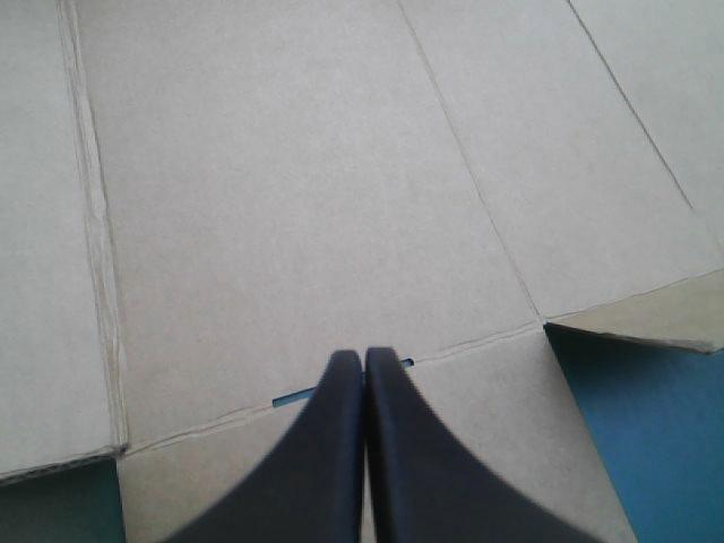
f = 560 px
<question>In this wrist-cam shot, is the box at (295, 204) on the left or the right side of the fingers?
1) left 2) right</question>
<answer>1</answer>
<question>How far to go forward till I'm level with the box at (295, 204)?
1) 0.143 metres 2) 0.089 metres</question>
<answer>1</answer>
